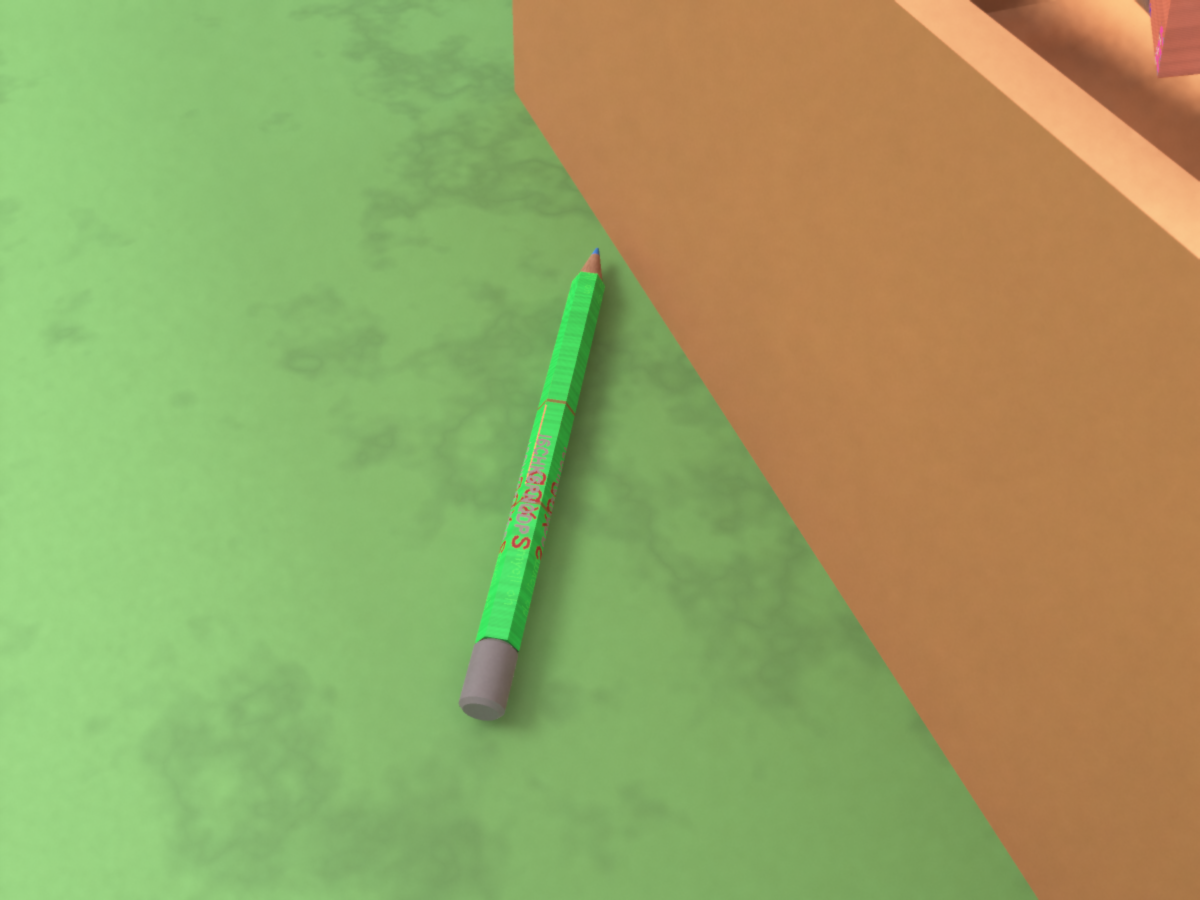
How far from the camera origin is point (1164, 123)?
0.352 meters

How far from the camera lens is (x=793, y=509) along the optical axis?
23.8 cm

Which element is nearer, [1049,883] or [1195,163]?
[1049,883]

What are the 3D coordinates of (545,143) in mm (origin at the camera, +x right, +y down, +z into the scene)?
(-18, -102, 334)

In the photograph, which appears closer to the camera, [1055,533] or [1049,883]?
[1055,533]

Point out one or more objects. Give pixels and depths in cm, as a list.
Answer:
- pencil (532, 504): 22.9 cm

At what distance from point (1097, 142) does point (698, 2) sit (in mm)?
107

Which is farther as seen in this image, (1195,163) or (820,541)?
(1195,163)

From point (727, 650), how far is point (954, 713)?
47 mm

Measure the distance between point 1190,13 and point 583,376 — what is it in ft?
0.600

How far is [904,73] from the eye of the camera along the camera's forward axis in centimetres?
15.8

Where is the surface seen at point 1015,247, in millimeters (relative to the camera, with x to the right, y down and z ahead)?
(60, -29, 146)

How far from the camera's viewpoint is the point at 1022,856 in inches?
7.42

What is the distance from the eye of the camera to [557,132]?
32.2 centimetres

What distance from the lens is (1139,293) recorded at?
0.128m

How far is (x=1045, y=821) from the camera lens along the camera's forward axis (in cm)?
17.8

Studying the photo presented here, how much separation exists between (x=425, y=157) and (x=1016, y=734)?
245 mm

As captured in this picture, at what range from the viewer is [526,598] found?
21.6 centimetres
